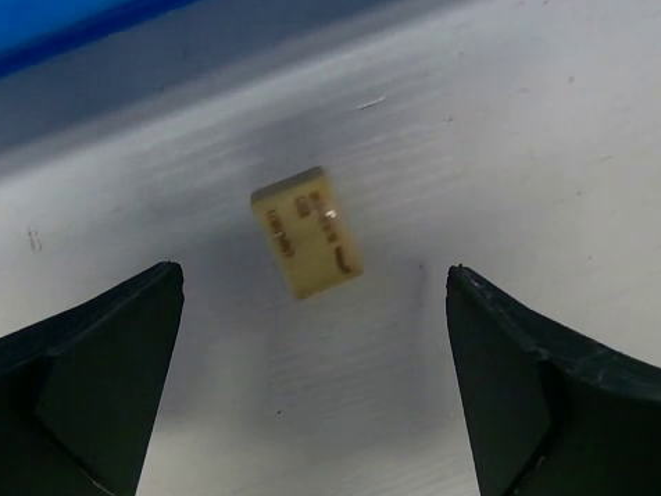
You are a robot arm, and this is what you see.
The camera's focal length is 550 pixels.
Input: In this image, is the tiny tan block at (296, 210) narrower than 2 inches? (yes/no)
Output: Yes
